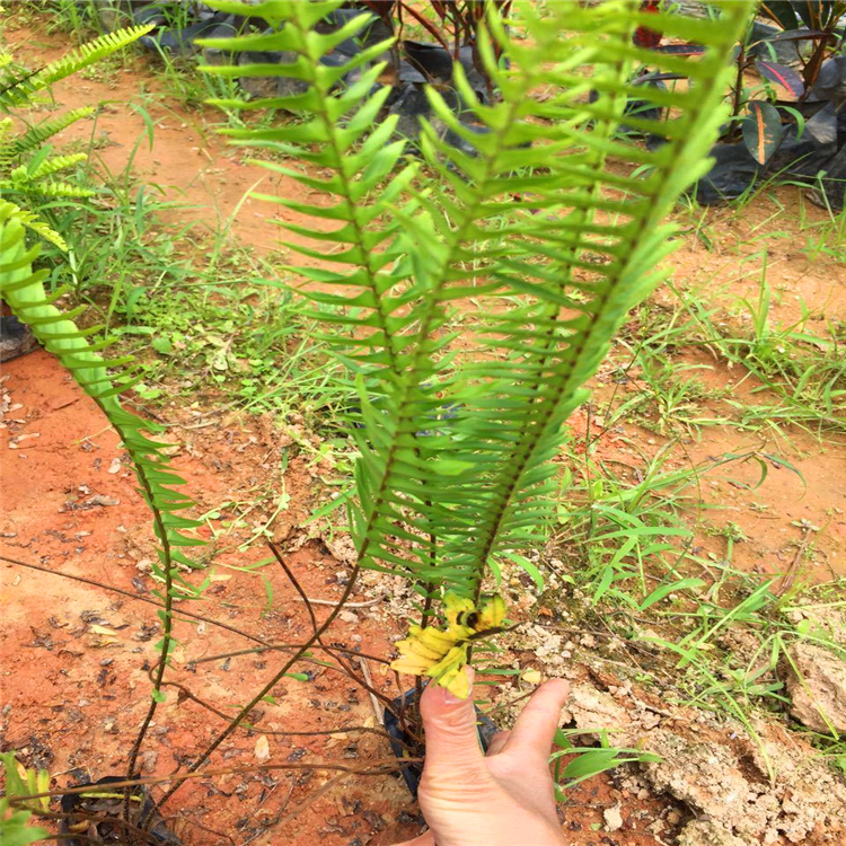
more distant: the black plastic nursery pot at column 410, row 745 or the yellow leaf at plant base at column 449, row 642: black plastic nursery pot
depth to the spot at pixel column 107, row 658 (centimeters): 71.3
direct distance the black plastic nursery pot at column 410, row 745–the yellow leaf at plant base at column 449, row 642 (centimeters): 18.7
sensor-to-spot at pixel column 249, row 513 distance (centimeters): 84.4
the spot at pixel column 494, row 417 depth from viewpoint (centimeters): 45.2
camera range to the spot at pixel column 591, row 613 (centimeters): 78.9
